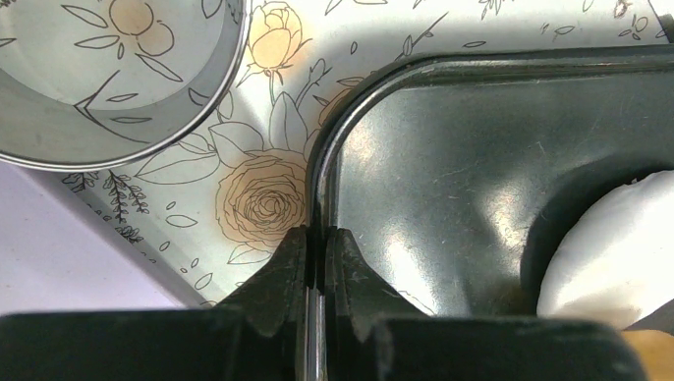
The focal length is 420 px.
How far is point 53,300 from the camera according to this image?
5.51 inches

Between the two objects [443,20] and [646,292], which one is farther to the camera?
[646,292]

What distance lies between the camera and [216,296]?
0.160 meters

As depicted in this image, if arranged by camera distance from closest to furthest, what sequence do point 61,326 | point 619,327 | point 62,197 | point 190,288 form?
1. point 61,326
2. point 62,197
3. point 190,288
4. point 619,327

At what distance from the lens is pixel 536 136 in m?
0.168

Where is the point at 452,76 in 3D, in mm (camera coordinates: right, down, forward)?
(39, -38, 142)

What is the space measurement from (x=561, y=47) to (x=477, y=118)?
0.040 metres

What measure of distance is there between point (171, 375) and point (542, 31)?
161 mm

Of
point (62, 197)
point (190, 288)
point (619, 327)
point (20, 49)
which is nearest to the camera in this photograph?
point (20, 49)

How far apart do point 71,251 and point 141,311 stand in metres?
0.122

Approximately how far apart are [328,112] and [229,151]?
0.035 m

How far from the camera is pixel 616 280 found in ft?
0.663

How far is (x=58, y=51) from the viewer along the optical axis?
0.107m

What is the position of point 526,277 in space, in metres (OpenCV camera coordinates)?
(0.093, 0.043, 0.209)

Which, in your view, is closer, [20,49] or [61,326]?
[61,326]

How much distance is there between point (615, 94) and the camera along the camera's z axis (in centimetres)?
17.1

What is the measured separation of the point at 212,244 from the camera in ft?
0.489

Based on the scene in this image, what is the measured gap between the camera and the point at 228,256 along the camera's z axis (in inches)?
6.05

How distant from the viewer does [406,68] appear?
135mm

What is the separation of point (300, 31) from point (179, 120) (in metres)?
0.044

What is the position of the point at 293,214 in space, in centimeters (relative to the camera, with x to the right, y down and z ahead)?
(-1.6, 0.9, 15.3)

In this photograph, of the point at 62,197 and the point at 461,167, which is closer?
the point at 62,197

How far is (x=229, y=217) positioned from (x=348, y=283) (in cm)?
6.8
